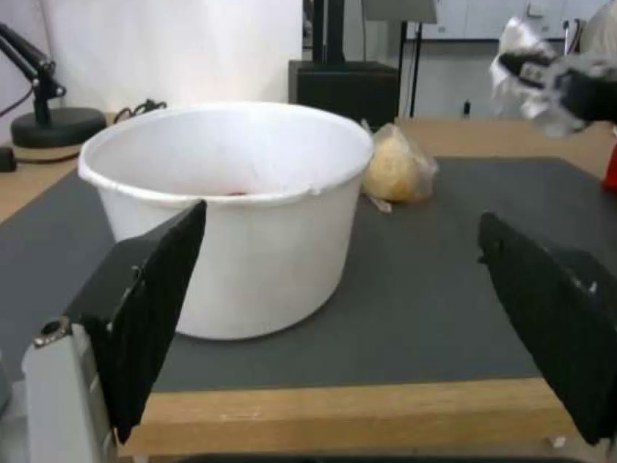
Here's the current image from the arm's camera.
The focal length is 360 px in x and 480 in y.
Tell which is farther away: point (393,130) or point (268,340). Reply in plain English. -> It would be point (393,130).
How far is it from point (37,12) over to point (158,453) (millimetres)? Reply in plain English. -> Straight line: 777 mm.
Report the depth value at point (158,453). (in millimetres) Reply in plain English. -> Maybe 220 mm.
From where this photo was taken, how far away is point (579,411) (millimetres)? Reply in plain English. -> Looks like 85 mm.
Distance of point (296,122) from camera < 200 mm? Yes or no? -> no
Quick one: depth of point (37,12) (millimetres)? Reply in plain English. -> It's about 696 mm away.
